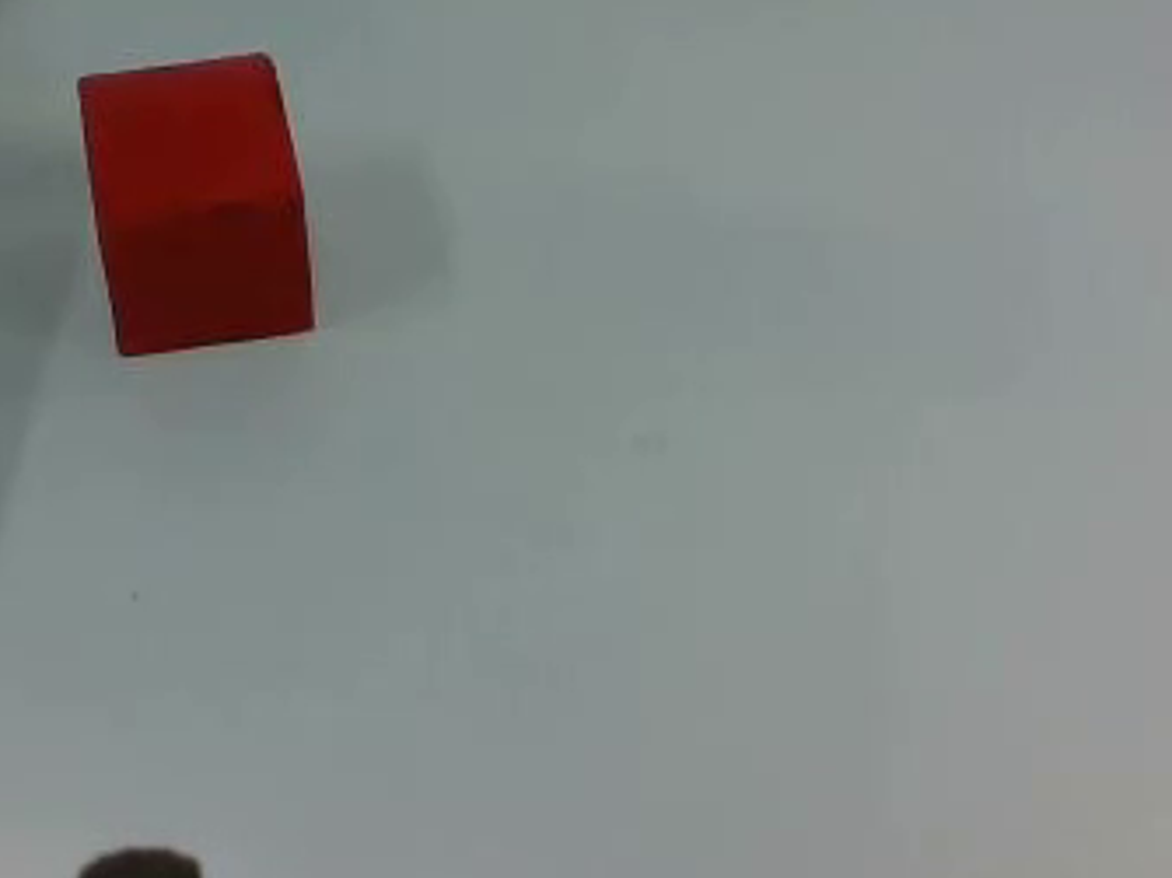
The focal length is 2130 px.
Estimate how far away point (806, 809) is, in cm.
42.7
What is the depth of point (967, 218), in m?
0.530
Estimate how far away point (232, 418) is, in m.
0.503
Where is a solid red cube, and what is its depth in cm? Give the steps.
Location: (194, 201)
Edges: (178, 63), (217, 343)
Apparent size = sqrt((217 - 178)**2 + (343 - 63)**2) = 283 px
Actual size ~ 6.7 cm
Distance = focal length * actual size / apparent size = 2130 * 6.7 / 283 = 50.4 cm
